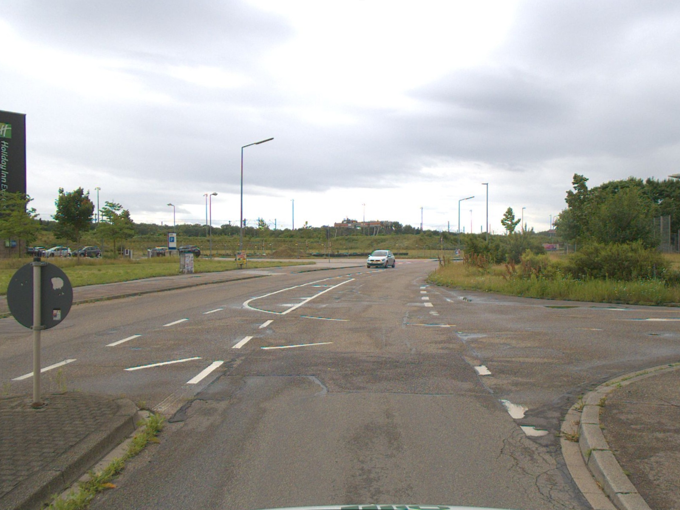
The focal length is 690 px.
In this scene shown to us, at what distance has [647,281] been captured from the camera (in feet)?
76.9

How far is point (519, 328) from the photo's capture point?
14298 millimetres

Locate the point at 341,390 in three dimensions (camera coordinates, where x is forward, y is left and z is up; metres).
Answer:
(7.85, -0.01, -1.47)

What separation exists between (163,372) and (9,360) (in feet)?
9.09

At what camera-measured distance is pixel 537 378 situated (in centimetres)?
872

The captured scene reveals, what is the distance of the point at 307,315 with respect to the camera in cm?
1698

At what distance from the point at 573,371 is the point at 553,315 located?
26.8 ft

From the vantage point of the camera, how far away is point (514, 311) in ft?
60.6

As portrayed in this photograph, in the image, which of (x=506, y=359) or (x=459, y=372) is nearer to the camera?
(x=459, y=372)

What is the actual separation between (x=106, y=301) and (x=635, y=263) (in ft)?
60.3

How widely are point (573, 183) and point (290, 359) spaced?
115 feet

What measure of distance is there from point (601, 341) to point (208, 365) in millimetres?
7135

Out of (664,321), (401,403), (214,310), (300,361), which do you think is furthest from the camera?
(214,310)

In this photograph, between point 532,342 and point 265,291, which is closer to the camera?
point 532,342

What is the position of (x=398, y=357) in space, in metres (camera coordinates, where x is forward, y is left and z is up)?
(10.33, -0.89, -1.47)

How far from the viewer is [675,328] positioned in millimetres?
14144

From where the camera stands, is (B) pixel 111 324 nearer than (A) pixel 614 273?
Yes

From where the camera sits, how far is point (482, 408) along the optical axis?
6.93 m

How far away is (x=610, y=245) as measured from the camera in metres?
25.5

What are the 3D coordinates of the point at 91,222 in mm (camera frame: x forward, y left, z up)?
(55697, 19996, 2536)

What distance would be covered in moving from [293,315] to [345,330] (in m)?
3.11

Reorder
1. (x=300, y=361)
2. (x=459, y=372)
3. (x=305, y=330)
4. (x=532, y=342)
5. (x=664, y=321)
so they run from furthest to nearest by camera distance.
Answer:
1. (x=664, y=321)
2. (x=305, y=330)
3. (x=532, y=342)
4. (x=300, y=361)
5. (x=459, y=372)

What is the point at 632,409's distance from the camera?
646 centimetres
